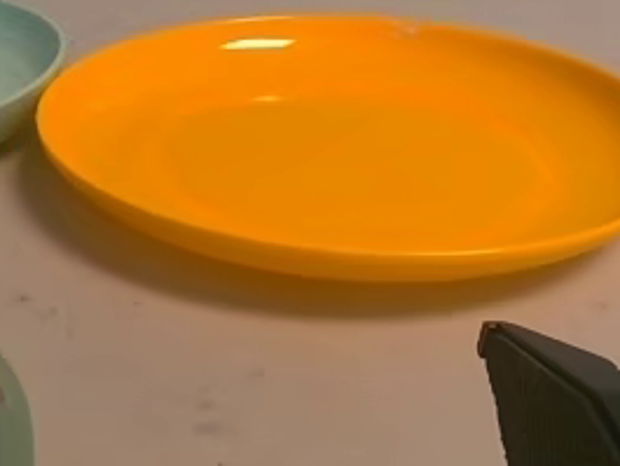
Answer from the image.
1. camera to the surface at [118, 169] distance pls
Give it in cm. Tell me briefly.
The estimated depth of the surface at [118, 169] from the camera is 29 centimeters.
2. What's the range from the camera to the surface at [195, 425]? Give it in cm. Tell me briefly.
The distance between the lens and the surface at [195, 425] is 20 centimeters.
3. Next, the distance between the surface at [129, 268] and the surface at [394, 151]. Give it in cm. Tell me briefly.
The surface at [129, 268] and the surface at [394, 151] sit about 10 centimeters from each other.
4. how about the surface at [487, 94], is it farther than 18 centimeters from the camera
yes
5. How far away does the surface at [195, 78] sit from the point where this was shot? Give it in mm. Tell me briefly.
The camera is separated from the surface at [195, 78] by 347 millimeters.
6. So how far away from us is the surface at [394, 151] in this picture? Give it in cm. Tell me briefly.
The distance from the camera to the surface at [394, 151] is 32 centimeters.
